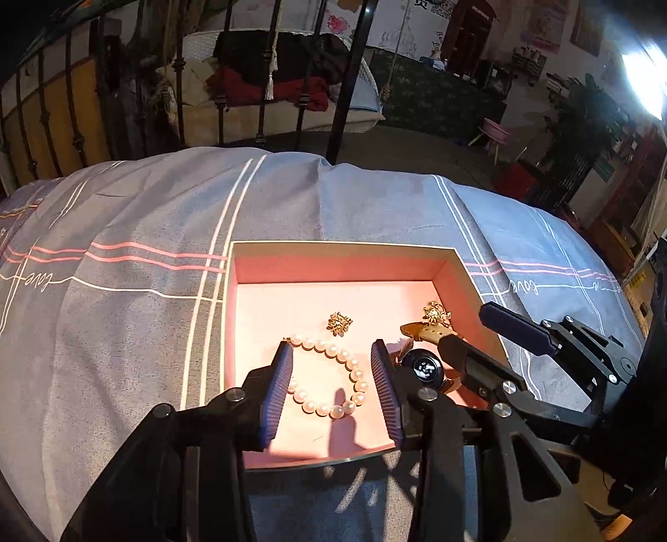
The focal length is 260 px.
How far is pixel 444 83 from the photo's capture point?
175.6 centimetres

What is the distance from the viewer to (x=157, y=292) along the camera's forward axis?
18.1 centimetres

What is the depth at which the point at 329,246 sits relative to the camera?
196mm

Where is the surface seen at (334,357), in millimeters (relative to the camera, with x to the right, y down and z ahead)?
(1, 58, 189)

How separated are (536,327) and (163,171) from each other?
41.9cm

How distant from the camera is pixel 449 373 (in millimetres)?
191

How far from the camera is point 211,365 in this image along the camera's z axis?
161mm

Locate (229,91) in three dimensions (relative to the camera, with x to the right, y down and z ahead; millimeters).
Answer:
(-468, -857, 859)

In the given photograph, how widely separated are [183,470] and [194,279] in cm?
17.8

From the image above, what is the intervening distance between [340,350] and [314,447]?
7.7cm

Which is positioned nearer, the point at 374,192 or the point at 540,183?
the point at 374,192

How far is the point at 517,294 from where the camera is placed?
26.0cm

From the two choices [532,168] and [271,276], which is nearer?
[271,276]

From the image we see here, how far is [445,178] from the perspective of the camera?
40.4 centimetres

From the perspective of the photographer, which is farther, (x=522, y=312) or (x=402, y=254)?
(x=522, y=312)

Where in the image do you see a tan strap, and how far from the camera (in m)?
(432, 335), 0.160 m

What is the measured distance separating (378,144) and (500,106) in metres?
2.019

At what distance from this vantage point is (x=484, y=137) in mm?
2227

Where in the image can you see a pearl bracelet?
[329, 375]
